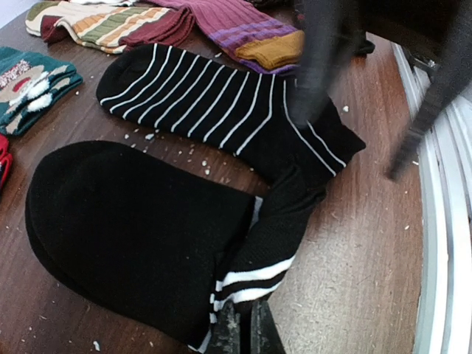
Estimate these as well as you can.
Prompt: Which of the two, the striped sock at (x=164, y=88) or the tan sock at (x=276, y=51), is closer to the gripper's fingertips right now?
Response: the striped sock

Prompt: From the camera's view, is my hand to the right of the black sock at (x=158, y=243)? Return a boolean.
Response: true

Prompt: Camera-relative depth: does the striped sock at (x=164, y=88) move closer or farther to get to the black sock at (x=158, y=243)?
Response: closer

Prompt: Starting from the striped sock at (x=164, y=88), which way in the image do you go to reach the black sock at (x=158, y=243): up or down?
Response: down

